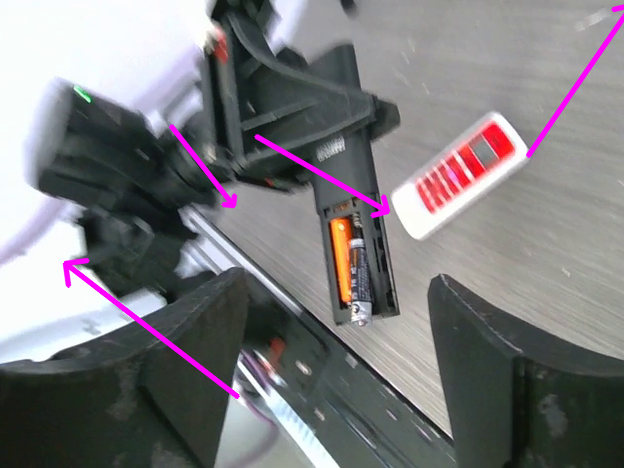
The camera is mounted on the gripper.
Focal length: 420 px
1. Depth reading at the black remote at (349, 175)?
about 21.5 cm
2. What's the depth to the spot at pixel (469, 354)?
about 10.3 cm
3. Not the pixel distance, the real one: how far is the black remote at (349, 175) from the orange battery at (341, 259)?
about 4.2 cm
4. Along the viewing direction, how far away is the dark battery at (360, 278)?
about 20.3 cm
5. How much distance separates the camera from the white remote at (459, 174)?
about 38.2 cm
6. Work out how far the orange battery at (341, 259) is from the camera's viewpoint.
about 21.4 cm
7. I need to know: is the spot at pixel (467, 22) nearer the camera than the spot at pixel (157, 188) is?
no
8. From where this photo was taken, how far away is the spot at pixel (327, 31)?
about 59.3 cm
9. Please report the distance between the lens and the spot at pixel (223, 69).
about 26.0 cm
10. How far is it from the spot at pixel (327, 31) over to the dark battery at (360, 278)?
about 49.6 cm
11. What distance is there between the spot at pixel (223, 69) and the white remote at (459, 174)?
about 23.1 cm
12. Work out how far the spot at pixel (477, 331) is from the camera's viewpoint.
about 9.6 cm
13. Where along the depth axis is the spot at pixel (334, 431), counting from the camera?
about 44.7 cm
